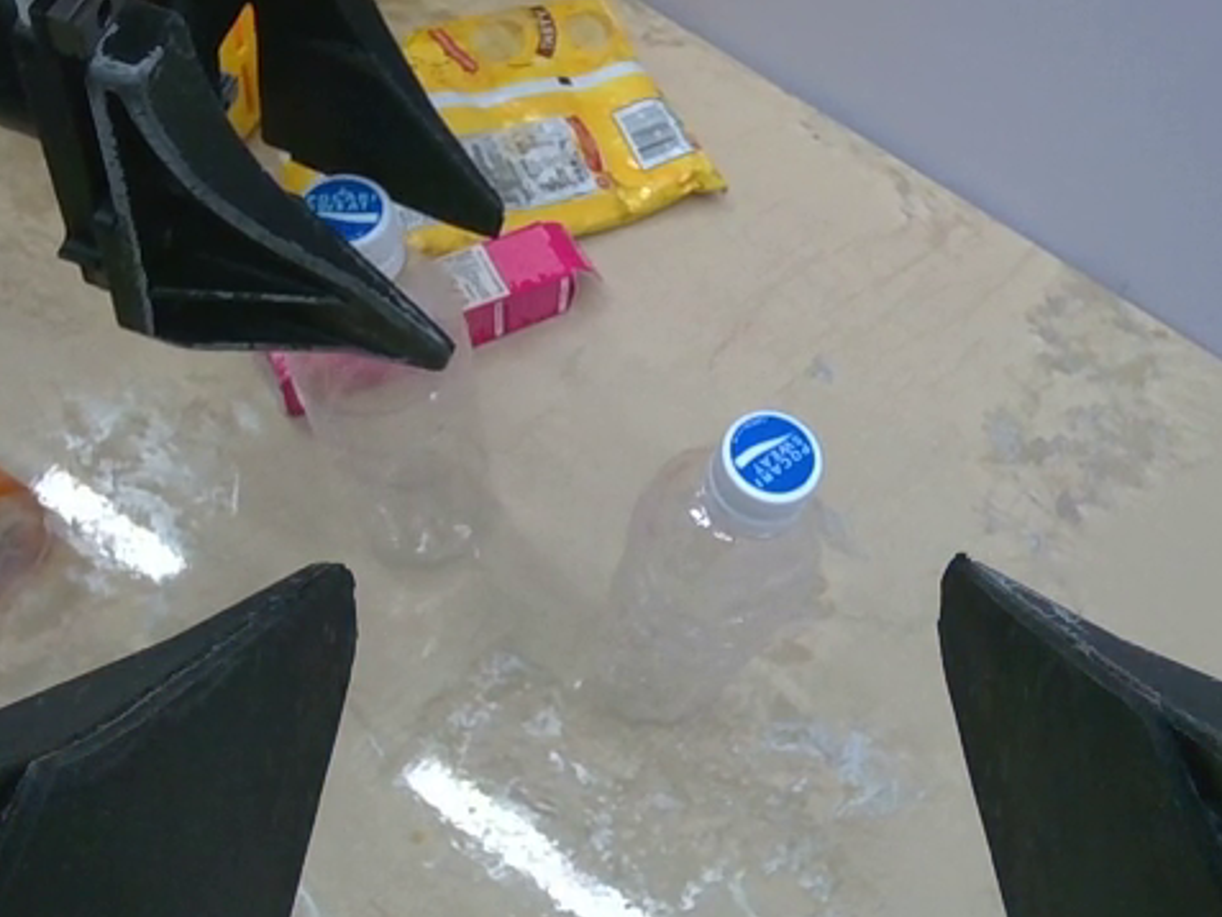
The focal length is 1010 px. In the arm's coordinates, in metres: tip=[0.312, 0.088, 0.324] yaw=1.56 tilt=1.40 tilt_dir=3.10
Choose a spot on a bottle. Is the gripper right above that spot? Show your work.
Bottle: pixel (721, 559)
Spot straight below the gripper: (510, 871)
Offset right in the picture ≈ 0.049 m
Offset up in the picture ≈ 0.070 m
Picture right, in the arm's axes = (cos(yaw), sin(yaw)) = (cos(1.56), sin(1.56)) = (0.011, 1.000)
Picture up, in the arm's axes = (-sin(yaw), cos(yaw)) = (-1.000, 0.011)
Move = offset right · picture right + offset up · picture up = 0.049 · (0.011, 1.000) + 0.070 · (-1.000, 0.011) = (-0.069, 0.050) m
Target = tip + move = (0.312, 0.088) + (-0.069, 0.050) = (0.243, 0.138) m
Length of the move = √((-0.069)² + 0.050²) = 0.085 m
Lined up (within 0.02 m)? 0.085 ≥ 0.02, so no
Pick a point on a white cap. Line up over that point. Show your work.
White cap: pixel (767, 470)
Spot straight below the gripper: (510, 871)
Offset right in the picture ≈ 0.052 m
Offset up in the picture ≈ 0.079 m
Picture right, in the arm's axes = (cos(yaw), sin(yaw)) = (cos(1.56), sin(1.56)) = (0.011, 1.000)
Picture up, in the arm's axes = (-sin(yaw), cos(yaw)) = (-1.000, 0.011)
Move = offset right · picture right + offset up · picture up = 0.052 · (0.011, 1.000) + 0.079 · (-1.000, 0.011) = (-0.078, 0.053) m
Target = tip + move = (0.312, 0.088) + (-0.078, 0.053) = (0.234, 0.141) m
Length of the move = √((-0.078)² + 0.053²) = 0.094 m
Already lined up (within 0.02 m)? 0.094 ≥ 0.02, so no
